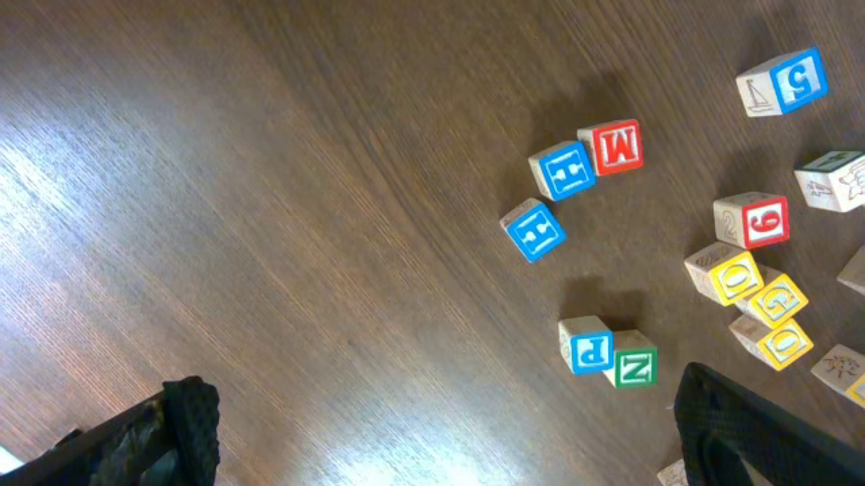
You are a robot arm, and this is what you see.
Imagine looking back at the camera from the far side of the scene. Would the blue-faced cube at (x=535, y=231) be on your right or left compared to the red-faced cube at (x=752, y=215)?

right

If the blue-faced cube at (x=535, y=231) were knocked directly away from the red-faced cube at (x=752, y=215), would it slide toward the right or left edge of the picture?

left

